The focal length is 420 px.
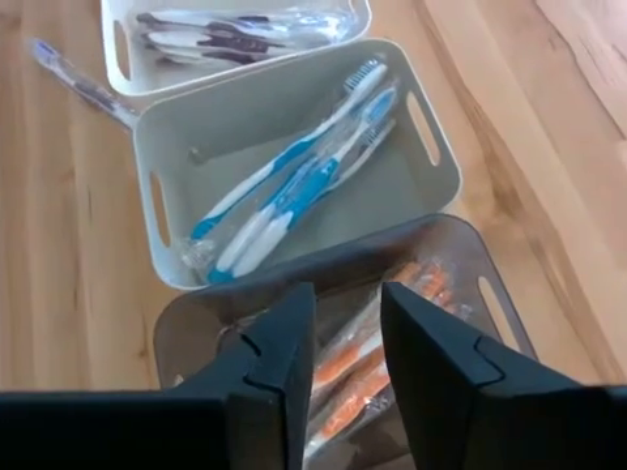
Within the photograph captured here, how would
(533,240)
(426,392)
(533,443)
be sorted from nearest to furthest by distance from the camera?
1. (533,443)
2. (426,392)
3. (533,240)

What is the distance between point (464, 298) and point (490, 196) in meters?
0.107

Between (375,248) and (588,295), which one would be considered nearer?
(375,248)

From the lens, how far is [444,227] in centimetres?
25.2

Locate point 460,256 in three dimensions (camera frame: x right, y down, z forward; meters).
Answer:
(0.089, 0.013, 0.258)

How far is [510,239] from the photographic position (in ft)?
1.053

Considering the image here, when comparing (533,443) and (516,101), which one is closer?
(533,443)

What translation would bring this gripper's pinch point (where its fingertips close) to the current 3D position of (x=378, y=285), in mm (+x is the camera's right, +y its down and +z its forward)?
(35, 18, 194)

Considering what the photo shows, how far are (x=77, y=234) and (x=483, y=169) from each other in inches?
13.36

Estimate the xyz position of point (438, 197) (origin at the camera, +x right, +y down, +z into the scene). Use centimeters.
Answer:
(8.3, -2.5, 28.3)

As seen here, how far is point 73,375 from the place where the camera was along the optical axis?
0.320 metres

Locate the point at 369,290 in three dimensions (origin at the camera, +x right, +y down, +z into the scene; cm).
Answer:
(4.0, 3.9, 30.5)

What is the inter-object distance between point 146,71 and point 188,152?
0.095m

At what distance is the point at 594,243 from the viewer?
31.4 centimetres

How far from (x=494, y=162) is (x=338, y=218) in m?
0.135

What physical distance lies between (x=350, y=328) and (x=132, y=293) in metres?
0.179

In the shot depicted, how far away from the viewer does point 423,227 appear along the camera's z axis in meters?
0.255

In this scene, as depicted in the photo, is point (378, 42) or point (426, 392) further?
point (378, 42)

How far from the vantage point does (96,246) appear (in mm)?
352

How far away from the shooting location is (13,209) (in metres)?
0.370

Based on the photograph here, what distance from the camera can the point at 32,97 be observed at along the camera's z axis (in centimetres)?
40.9

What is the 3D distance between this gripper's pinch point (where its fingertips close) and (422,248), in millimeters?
177

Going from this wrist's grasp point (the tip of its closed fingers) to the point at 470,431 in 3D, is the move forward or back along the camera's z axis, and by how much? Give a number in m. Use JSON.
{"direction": "back", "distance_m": 0.046}

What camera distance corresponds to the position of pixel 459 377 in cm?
6.6

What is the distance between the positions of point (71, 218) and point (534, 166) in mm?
386

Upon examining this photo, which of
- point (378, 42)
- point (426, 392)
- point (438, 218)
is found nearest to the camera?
point (426, 392)

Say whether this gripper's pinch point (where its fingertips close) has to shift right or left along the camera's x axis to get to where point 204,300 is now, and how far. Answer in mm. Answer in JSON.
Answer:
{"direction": "left", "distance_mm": 76}
